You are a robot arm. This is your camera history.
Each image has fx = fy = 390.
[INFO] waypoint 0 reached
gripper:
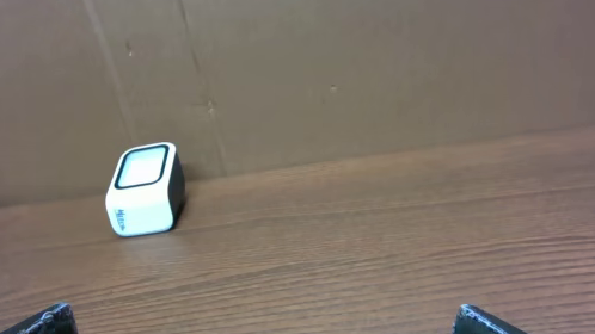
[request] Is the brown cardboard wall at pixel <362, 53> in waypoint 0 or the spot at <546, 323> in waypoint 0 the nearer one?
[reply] The spot at <546, 323> in waypoint 0.
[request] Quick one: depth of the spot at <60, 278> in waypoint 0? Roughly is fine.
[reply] Approximately 45 centimetres.
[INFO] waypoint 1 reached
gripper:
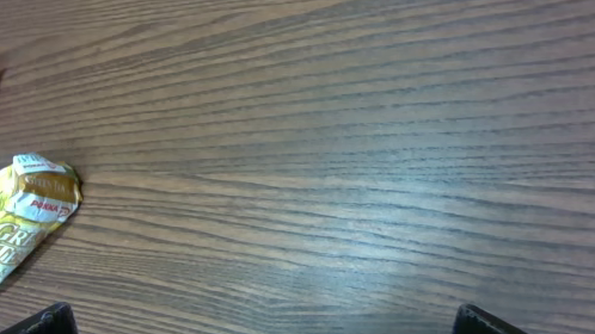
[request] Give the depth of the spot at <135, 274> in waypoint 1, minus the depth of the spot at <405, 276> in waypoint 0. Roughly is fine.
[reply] -13 centimetres.
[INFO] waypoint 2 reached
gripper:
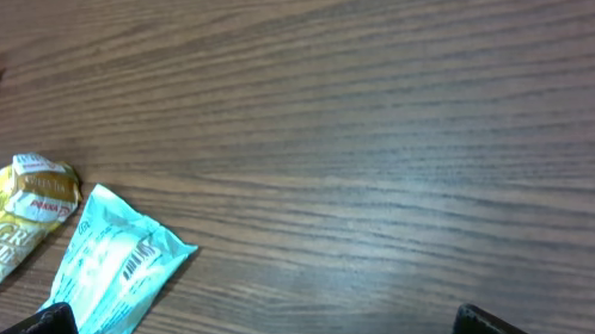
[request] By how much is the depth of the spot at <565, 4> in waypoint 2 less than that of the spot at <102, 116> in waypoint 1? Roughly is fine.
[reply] 5 centimetres.
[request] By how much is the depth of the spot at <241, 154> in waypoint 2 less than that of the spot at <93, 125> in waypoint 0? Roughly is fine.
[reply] 38 centimetres.
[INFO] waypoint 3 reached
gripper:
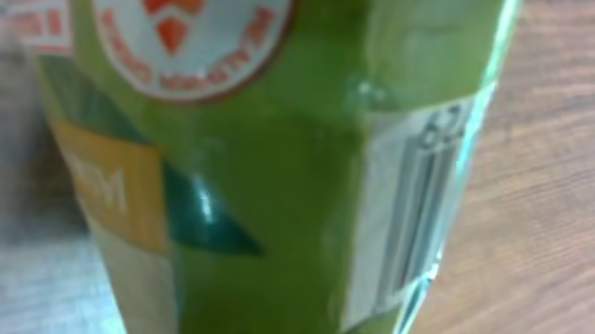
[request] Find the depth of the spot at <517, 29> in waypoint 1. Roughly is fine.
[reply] Approximately 23 centimetres.
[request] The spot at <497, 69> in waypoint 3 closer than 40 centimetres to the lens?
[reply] Yes.
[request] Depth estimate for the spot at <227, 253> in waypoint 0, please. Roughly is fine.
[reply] Approximately 45 centimetres.
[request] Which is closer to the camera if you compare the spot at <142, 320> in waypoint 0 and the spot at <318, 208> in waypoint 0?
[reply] The spot at <142, 320> in waypoint 0.
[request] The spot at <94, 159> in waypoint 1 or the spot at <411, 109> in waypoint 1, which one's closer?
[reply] The spot at <411, 109> in waypoint 1.
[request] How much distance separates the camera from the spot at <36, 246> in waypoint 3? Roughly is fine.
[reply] Approximately 10 centimetres.
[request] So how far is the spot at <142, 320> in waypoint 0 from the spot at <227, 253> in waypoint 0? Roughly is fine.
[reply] Approximately 12 centimetres.
